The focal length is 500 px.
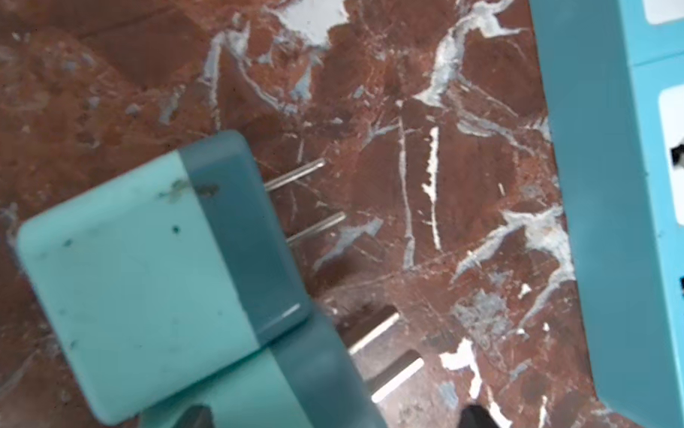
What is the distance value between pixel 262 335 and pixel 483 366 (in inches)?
3.13

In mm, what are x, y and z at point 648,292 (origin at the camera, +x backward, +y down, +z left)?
(-141, 19, -82)

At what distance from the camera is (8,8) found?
0.104 metres

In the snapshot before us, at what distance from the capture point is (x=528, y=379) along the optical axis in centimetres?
16.3

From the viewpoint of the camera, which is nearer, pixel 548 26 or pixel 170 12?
pixel 170 12

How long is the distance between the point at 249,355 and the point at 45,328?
4.7cm

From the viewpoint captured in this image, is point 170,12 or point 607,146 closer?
point 170,12

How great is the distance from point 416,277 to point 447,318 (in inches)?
0.62

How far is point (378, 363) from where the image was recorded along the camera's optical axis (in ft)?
0.476

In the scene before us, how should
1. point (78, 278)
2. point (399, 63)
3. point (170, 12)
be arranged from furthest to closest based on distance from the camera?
point (399, 63) > point (170, 12) > point (78, 278)

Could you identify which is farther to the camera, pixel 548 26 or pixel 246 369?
pixel 548 26

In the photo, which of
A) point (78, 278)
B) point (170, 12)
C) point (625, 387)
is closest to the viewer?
point (78, 278)

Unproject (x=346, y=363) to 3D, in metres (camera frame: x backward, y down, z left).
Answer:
(-0.113, 0.029, -0.001)

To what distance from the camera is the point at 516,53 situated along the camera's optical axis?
0.488 feet

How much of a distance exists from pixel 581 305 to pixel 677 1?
0.289 ft

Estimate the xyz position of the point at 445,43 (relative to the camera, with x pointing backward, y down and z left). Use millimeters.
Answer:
(-140, -46, -30)

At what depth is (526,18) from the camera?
0.487ft

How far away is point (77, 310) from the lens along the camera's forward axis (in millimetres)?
94

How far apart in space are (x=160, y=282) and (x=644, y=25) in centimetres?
12.8

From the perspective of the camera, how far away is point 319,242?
0.442ft

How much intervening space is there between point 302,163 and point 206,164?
0.038m

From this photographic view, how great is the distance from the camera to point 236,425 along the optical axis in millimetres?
106

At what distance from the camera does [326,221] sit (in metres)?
0.135
